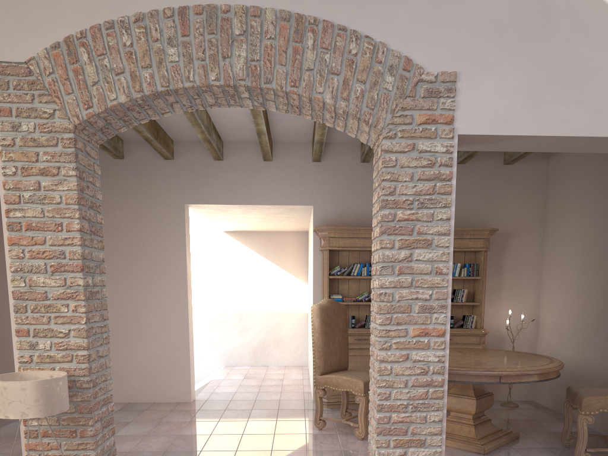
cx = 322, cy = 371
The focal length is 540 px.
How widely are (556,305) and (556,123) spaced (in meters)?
3.03

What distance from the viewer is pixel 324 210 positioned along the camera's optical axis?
6024mm

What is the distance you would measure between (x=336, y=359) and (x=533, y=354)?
5.94 ft

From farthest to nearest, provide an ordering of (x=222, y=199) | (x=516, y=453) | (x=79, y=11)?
(x=222, y=199) > (x=516, y=453) > (x=79, y=11)

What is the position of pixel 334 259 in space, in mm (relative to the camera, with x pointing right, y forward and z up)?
(139, 6070, 1270)

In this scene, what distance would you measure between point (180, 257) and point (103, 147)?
4.31 feet

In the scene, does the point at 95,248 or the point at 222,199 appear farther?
the point at 222,199

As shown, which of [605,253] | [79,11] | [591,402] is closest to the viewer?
[79,11]

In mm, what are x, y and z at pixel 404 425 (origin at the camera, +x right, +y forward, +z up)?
(522, 3432, -342)

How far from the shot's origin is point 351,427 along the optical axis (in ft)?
17.0

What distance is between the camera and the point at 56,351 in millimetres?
3267

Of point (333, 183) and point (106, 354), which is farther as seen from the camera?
point (333, 183)

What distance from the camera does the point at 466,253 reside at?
20.1ft

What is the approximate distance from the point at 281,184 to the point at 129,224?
1.73 metres

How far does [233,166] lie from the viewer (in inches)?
233

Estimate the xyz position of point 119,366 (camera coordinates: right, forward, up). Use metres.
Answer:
(-2.33, 6.20, 0.07)

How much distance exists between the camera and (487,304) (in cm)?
627

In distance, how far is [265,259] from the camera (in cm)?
894

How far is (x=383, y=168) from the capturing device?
3.18 meters

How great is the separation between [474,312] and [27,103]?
4.70 metres

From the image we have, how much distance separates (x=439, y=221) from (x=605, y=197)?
8.65 feet

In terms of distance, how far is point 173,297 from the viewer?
6103mm
